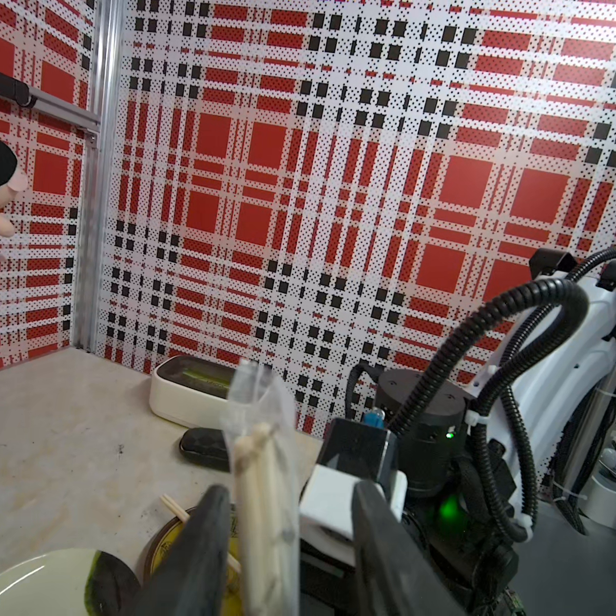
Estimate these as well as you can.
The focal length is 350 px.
**Question:** Quick sanity check: is the stick at (168,501) closer than 0.6m to the end effector tips? Reply YES or NO.
**Answer:** YES

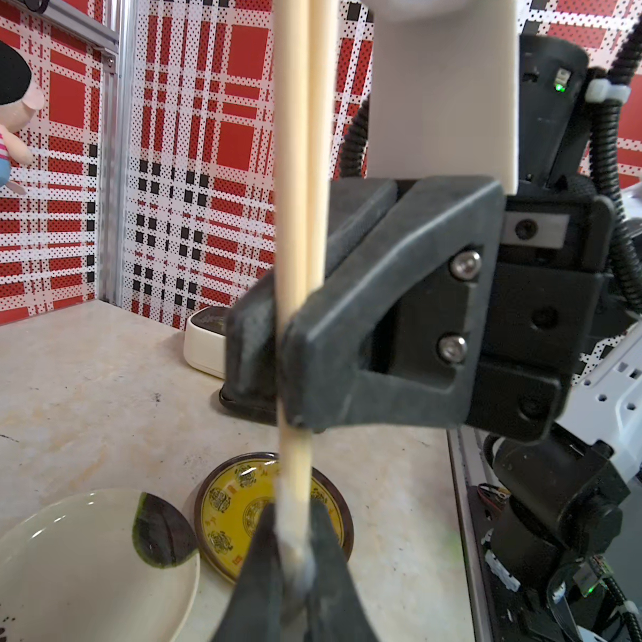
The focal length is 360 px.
**Question:** Quick sanity check: is the white plate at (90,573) closer than 0.6m to the end effector tips? Reply YES or NO.
**Answer:** YES

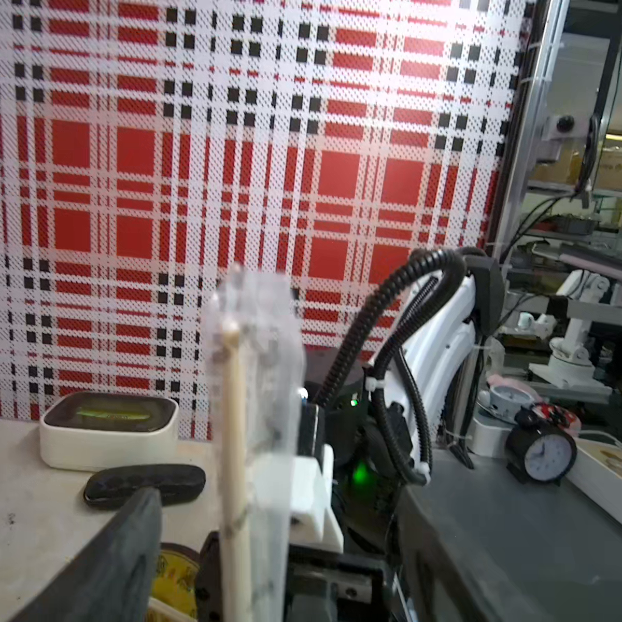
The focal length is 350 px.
**Question:** Quick sanity check: is the stick at (236,555) closer than 0.041m to the end effector tips? Reply YES or NO.
**Answer:** YES

